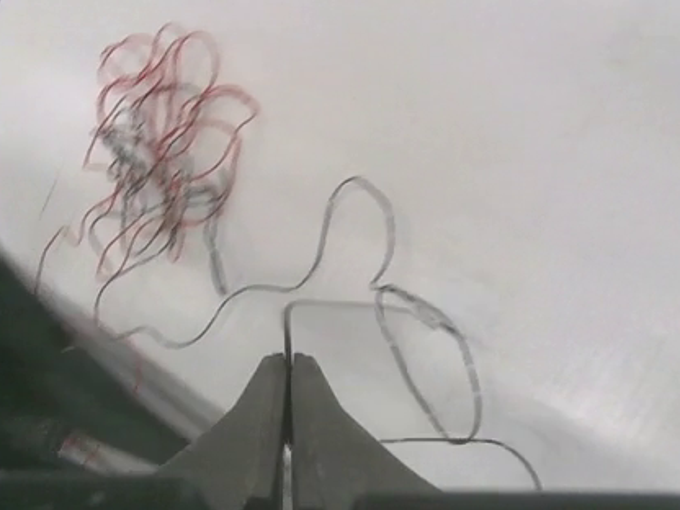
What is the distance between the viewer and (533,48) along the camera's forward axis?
364 mm

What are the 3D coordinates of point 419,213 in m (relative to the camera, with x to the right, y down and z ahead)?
(0.044, -0.023, 0.370)

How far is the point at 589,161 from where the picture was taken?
0.335m

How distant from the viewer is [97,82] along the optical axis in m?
0.540

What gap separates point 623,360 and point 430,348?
0.094m

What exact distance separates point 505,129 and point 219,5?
0.254m

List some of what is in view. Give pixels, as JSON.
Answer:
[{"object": "black cable", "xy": [422, 344]}]

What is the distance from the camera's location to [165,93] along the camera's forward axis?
0.494 metres

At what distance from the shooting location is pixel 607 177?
12.93 inches

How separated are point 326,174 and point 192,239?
0.110 metres

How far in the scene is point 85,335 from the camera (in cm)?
47.2

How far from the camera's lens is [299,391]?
117 mm

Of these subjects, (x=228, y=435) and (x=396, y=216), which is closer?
(x=228, y=435)

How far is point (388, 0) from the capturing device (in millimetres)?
418

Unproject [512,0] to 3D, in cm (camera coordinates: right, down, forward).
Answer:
(9.6, -14.3, 37.8)

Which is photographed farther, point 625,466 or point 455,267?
point 455,267

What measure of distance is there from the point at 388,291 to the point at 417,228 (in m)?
0.040

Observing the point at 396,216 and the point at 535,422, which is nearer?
the point at 535,422
